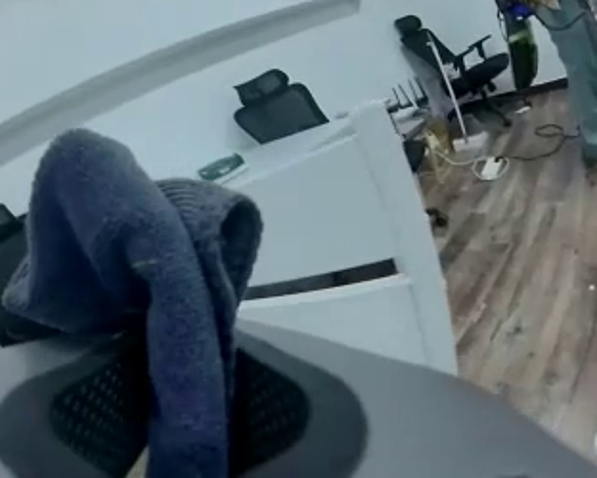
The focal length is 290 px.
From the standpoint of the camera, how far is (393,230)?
0.199m

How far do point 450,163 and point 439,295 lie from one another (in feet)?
6.620

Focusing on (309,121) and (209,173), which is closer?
(209,173)

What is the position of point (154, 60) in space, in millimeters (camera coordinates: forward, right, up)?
(1210, -722, 949)

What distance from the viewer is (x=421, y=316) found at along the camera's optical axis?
0.743 ft

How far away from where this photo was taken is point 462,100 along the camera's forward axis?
7.401ft

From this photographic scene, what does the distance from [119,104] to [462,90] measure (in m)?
2.494

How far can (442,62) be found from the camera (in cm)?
207.0

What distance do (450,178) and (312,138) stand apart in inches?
51.71

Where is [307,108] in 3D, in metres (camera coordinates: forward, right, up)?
(1.537, 0.076, 0.714)

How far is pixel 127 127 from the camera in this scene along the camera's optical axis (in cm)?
122.5

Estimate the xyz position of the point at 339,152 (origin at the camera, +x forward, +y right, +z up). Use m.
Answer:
(0.185, 0.028, 0.054)

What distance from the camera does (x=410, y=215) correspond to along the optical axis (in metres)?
0.205

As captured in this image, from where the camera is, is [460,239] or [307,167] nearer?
[307,167]

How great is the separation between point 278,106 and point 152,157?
29.23 inches

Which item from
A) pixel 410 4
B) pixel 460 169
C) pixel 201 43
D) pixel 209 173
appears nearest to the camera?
pixel 209 173

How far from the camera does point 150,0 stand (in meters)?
1.058

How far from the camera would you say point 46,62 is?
83.6 centimetres

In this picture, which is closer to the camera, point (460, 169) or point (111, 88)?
point (111, 88)

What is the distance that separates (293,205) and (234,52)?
1719 millimetres

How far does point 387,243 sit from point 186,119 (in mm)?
1503

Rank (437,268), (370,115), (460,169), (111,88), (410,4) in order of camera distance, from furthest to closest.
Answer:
(410,4) > (460,169) > (111,88) > (437,268) > (370,115)

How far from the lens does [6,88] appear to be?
0.752m
